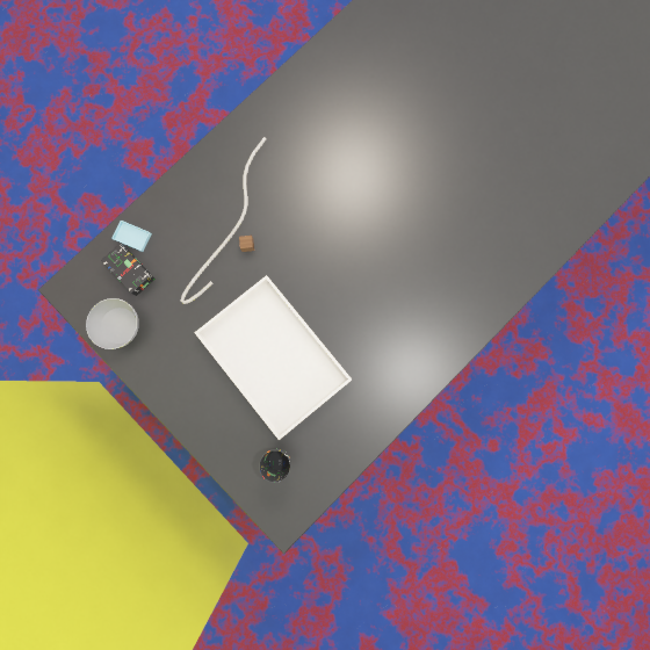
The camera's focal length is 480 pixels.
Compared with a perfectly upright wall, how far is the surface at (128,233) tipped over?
approximately 89°
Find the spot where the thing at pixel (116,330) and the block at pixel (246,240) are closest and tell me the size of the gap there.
approximately 23.5 cm
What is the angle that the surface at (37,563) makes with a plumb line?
approximately 0°
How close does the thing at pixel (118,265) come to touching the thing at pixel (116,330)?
approximately 1.9 cm
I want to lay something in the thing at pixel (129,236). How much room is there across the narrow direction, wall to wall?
approximately 3.8 cm
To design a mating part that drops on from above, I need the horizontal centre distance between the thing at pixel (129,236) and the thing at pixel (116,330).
approximately 18.3 cm
